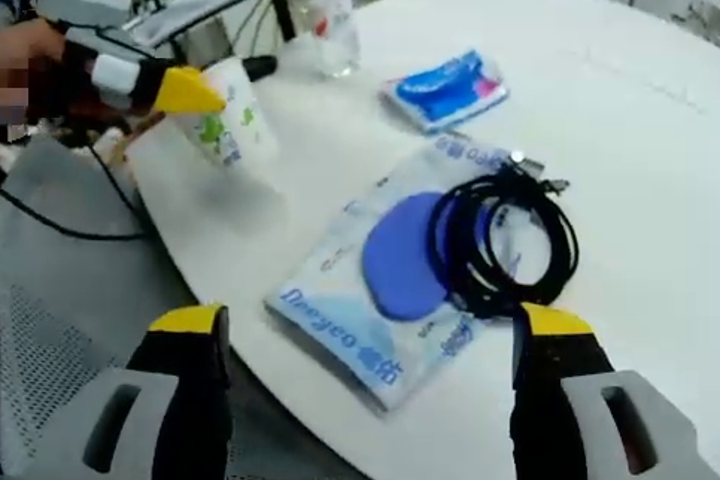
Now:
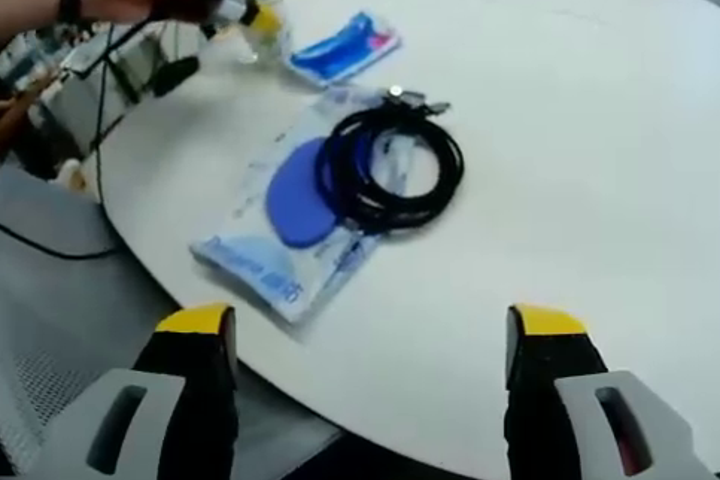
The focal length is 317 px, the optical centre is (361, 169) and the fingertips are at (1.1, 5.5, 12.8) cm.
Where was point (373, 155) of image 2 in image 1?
[492, 227]
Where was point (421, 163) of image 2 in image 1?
[534, 244]
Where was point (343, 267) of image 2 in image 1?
[449, 351]
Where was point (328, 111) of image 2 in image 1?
[439, 162]
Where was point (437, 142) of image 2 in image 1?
[551, 223]
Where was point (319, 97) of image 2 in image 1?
[427, 142]
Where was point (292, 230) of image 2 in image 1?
[393, 299]
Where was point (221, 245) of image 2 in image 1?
[303, 302]
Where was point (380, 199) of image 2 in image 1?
[496, 280]
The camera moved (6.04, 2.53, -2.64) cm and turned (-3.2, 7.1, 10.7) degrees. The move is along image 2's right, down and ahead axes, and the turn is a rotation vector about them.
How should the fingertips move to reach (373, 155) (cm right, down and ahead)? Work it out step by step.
Match in image 1: (492, 227)
Lens distortion: too large to triangulate
Estimated depth ≈ 25.2 cm
Right of the camera = (x - centre x) * depth / focal length = (373 - 361) * 25.2 / 317 = 1.0 cm
Down from the camera = (y - centre y) * depth / focal length = (155 - 169) * 25.2 / 317 = -1.1 cm
Offset = (right, down, depth) - fingertips = (1.0, -1.1, 25.2) - (1.1, 5.5, 12.8) = (-0.1, -6.6, 12.4) cm
Between the fingers? no
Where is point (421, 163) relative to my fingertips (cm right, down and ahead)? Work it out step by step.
Match in image 1: (534, 244)
Lens distortion: too large to triangulate
Estimated depth ≈ 24.7 cm
Right of the camera = (x - centre x) * depth / focal length = (421 - 361) * 24.7 / 317 = 4.7 cm
Down from the camera = (y - centre y) * depth / focal length = (163 - 169) * 24.7 / 317 = -0.5 cm
Offset = (right, down, depth) - fingertips = (4.7, -0.5, 24.7) - (1.1, 5.5, 12.8) = (3.6, -6.0, 11.9) cm
Between the fingers? no
